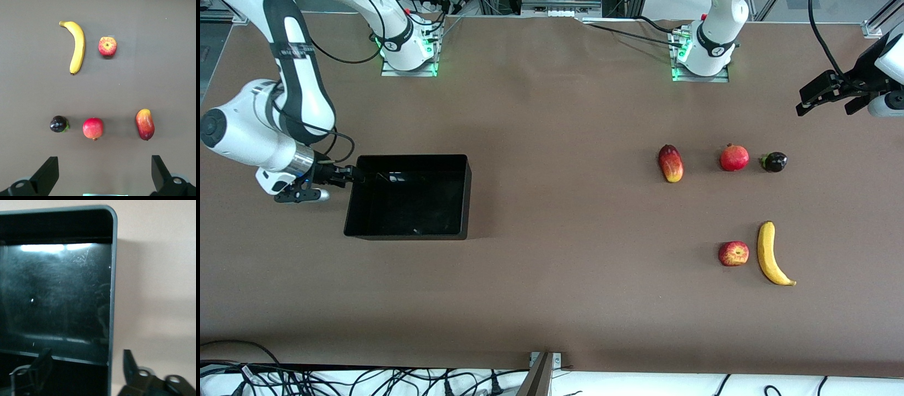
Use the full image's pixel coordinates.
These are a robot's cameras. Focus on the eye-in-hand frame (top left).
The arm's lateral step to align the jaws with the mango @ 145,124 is 11.7 cm right.
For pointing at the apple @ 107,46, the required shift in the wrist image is up.
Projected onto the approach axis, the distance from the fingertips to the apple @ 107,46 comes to 38.7 cm.
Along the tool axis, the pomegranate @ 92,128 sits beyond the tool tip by 39.7 cm.
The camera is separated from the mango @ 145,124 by 58.4 cm.
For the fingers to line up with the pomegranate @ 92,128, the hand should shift 7.3 cm left.
